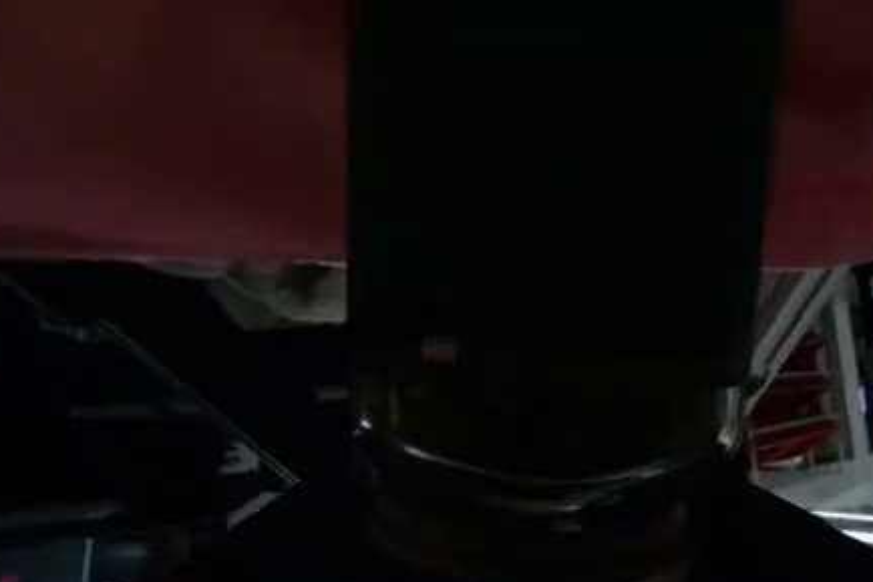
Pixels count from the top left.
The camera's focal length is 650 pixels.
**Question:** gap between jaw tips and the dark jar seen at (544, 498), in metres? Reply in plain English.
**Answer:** I'd put it at 0.031 metres.

